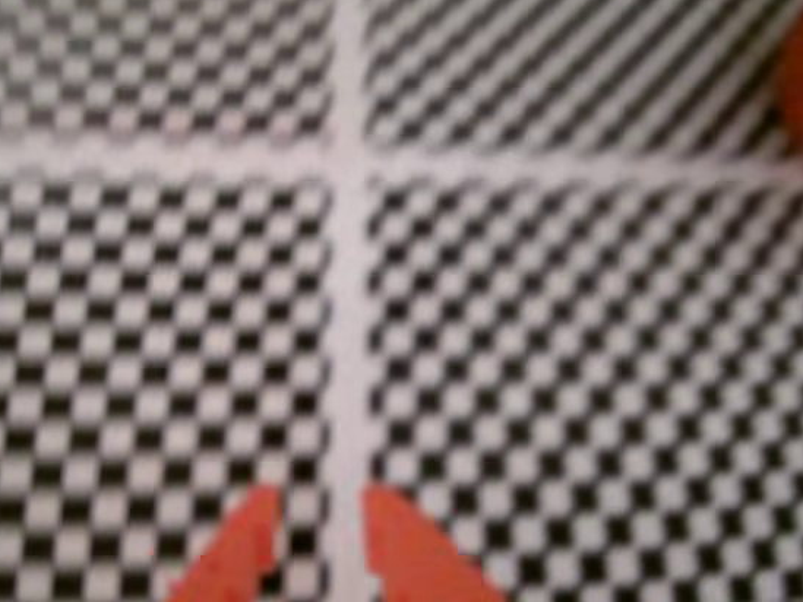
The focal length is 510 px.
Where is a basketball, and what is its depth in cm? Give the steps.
Pixel: (796, 91)
Opposite edges: (791, 27), (791, 149)
Size in the image = 149 − 27 = 122 px
Physical size ≈ 3.2 cm
Depth = focal length × physical size ÷ size in the image = 510 × 3.2 ÷ 122 = 13.4 cm
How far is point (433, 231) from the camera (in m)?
0.13
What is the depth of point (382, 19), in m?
0.14
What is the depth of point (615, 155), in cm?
13.0
